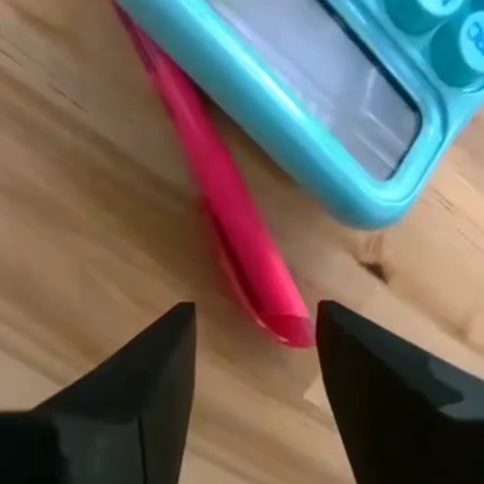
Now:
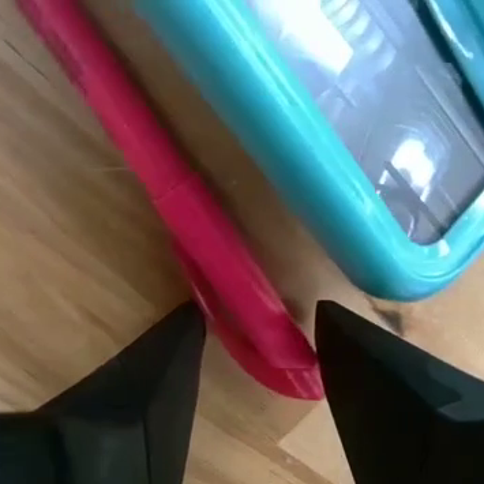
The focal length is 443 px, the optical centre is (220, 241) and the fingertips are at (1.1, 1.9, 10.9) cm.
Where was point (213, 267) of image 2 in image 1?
[231, 236]
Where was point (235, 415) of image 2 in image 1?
[262, 372]
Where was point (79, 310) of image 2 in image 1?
[126, 294]
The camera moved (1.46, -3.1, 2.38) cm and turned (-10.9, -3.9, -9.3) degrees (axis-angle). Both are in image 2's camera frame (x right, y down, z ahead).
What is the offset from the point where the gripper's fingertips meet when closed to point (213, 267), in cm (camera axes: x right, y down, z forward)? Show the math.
Match in image 1: (231, 236)
Lens distortion: small
Corrected for the turn = (231, 236) rotated by (10.9, 3.9, 9.3) degrees = (269, 155)
Shift in y = 155 - 267 = -112 px
Pixels from centre = 155 - 241 = -86 px
Depth = (focal length * move down - pixels from centre * move ahead) / shift = (443 * (-3.1) - (-86) * 2.38) / (-112) = (-1373.3 - (-204.68)) / (-112) = -1168.62 / (-112) = 10.4 cm
Right of the camera = (x - centre x) * depth / focal length = (213 - 220) * 10.4 / 443 = -0.2 cm
Down from the camera = (y - centre y) * depth / focal length = (267 - 241) * 10.4 / 443 = 0.6 cm
Offset = (right, down, depth) - fingertips = (-0.2, 0.6, 10.4) - (1.1, 1.9, 10.9) = (-1.3, -1.3, -0.5) cm
Would closing now pinch that exact spot? maybe
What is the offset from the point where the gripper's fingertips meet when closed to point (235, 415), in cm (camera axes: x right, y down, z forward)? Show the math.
Match in image 1: (262, 372)
Lens distortion: small
Corrected for the turn = (262, 372) rotated by (10.9, 3.9, 9.3) degrees = (276, 292)
Shift in y = 292 - 415 = -123 px
Pixels from centre = 292 - 241 = 51 px
Depth = (focal length * move down - pixels from centre * move ahead) / shift = (443 * (-3.1) - 51 * 2.38) / (-123) = (-1373.3 - 121.38) / (-123) = -1494.68 / (-123) = 12.2 cm
Right of the camera = (x - centre x) * depth / focal length = (235 - 220) * 12.2 / 443 = 0.4 cm
Down from the camera = (y - centre y) * depth / focal length = (415 - 241) * 12.2 / 443 = 4.8 cm
Offset = (right, down, depth) - fingertips = (0.4, 4.8, 12.2) - (1.1, 1.9, 10.9) = (-0.7, 2.9, 1.3) cm
Would closing now pinch that exact spot? no
